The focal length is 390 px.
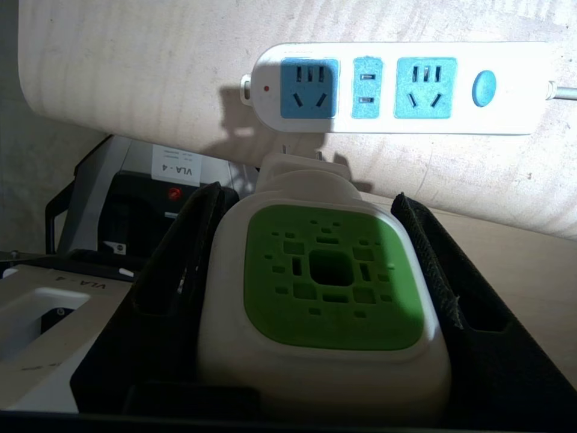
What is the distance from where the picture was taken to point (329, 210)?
0.331 ft

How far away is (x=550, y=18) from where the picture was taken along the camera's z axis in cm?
23.2

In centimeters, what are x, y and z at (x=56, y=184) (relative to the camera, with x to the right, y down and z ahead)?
(-62.7, -8.5, 102.2)

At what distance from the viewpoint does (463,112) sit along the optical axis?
0.727 ft

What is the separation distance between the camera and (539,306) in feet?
3.585

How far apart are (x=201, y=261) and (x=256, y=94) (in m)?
0.152

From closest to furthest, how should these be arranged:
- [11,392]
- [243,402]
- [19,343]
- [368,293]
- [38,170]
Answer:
[243,402]
[368,293]
[11,392]
[19,343]
[38,170]

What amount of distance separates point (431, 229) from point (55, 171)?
112.2 centimetres

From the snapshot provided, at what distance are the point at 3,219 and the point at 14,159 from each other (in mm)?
183

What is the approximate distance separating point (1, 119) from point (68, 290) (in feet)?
2.690

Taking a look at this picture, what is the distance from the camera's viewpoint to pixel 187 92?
9.81 inches

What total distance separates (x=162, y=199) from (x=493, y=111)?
68.3 centimetres

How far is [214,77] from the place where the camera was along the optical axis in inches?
9.69

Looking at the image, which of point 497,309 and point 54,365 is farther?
point 54,365

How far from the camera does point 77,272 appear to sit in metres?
0.462

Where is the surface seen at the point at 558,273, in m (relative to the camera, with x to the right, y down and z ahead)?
(0.729, 0.155, 1.059)

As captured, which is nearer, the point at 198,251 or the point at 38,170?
the point at 198,251

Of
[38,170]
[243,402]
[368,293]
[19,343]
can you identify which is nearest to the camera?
[243,402]

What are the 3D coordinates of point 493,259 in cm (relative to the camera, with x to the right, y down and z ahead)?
(55.3, 11.6, 106.1)

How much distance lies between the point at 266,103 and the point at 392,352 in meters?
0.176

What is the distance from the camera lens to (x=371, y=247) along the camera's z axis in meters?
0.093

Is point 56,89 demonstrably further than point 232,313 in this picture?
Yes

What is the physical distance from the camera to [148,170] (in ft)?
2.546
